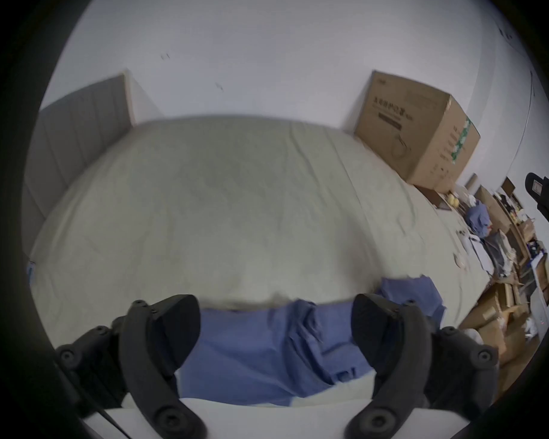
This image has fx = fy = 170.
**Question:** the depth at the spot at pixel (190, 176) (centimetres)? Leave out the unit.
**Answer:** 41.0

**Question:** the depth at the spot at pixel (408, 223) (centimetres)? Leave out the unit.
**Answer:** 42.5

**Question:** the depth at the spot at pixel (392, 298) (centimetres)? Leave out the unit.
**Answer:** 22.5

